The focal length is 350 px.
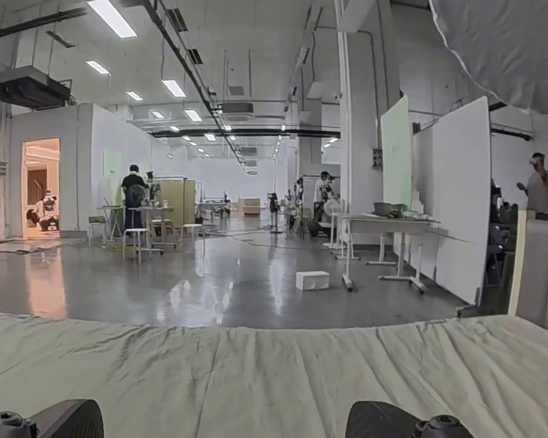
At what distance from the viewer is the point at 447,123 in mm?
3240

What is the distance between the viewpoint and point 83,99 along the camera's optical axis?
6721 mm

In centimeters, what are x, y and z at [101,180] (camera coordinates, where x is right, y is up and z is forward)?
(-362.6, 87.3, 671.1)

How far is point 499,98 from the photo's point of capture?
1184mm

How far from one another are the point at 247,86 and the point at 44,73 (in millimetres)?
4589

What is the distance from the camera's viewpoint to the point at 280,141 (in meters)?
7.495

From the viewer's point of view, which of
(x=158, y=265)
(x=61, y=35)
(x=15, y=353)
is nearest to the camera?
(x=15, y=353)

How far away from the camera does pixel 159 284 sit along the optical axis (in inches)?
140.43

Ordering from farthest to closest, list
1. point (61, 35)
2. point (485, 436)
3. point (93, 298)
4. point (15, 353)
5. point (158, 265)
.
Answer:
point (61, 35) > point (158, 265) > point (93, 298) > point (15, 353) > point (485, 436)

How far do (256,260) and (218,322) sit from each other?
2.416 m

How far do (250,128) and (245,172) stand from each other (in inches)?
40.06

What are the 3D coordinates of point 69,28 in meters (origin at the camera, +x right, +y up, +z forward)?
(-3.945, 3.986, 5.514)

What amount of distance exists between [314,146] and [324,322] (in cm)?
553.4

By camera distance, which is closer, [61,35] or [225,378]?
[225,378]

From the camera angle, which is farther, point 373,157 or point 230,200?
point 230,200

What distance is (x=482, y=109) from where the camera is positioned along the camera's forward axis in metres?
2.521

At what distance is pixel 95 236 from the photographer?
602.0 centimetres

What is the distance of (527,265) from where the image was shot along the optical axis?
1.044 meters

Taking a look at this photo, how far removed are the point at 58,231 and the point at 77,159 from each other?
5.335ft

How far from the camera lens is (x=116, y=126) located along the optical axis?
283.41 inches

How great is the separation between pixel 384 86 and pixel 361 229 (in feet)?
12.282

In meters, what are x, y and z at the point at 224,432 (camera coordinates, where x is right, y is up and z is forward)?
(-0.074, -0.353, 0.496)
